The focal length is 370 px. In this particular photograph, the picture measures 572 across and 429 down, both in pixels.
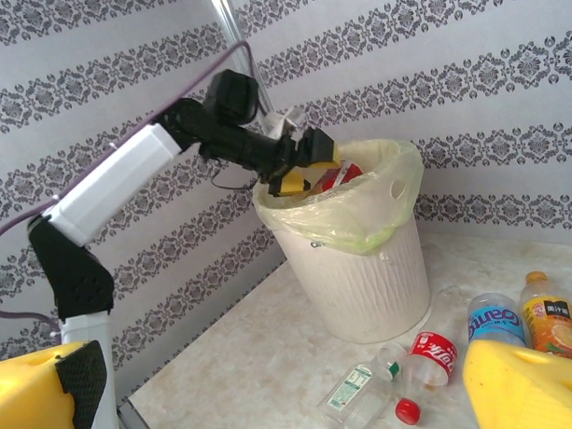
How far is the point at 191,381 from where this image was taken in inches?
29.23

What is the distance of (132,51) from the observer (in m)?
0.813

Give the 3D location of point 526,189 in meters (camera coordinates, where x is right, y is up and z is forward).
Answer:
(0.446, 0.046, 0.679)

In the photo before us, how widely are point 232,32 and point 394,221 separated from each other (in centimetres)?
71.3

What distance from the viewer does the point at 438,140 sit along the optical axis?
750 millimetres

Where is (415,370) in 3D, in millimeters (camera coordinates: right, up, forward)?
(189, -227, 529)

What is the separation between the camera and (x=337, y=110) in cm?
88.4

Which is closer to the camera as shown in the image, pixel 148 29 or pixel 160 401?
pixel 160 401

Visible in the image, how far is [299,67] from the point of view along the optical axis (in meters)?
0.898

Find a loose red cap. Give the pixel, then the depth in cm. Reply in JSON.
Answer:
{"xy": [408, 410], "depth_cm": 47.0}

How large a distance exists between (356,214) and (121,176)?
31.6 centimetres

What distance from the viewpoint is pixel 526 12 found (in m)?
0.549

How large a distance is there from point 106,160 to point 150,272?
457mm

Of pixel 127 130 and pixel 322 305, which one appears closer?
pixel 322 305

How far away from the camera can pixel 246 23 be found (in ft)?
3.094

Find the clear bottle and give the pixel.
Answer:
(361,394)

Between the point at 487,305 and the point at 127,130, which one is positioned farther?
the point at 127,130

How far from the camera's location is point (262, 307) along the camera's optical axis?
88.1 cm

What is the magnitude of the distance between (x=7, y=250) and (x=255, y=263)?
22.86 inches
